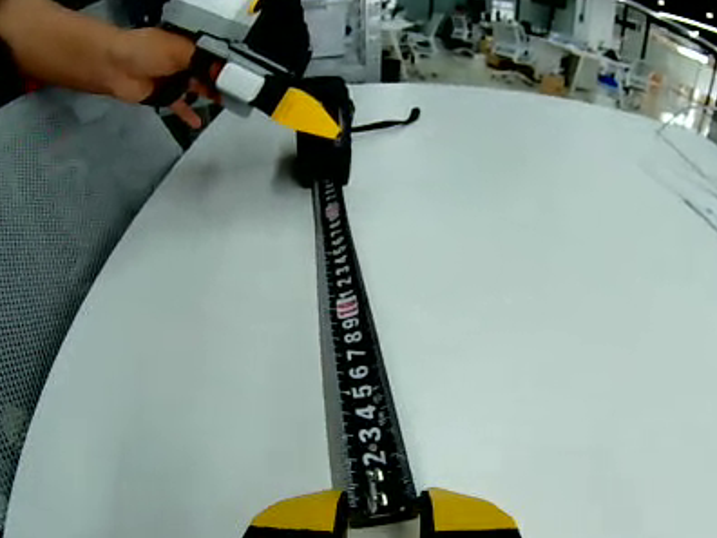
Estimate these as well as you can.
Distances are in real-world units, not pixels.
Input: Say how far the spot at pixel (328, 326) is from the spot at pixel (122, 404).
Output: 0.114 meters
Input: Is the spot at pixel (428, 115) or the spot at pixel (332, 15) the nearer one?
Output: the spot at pixel (428, 115)
Input: How far into the scene is the spot at pixel (638, 134), counting from the camera?
Output: 0.520 meters
Input: Now determine: the spot at pixel (122, 404) or the spot at pixel (66, 283), which is farther from the camera?
Output: the spot at pixel (66, 283)
Input: Quick one: depth of the spot at pixel (591, 55)?
Output: 3.315 meters
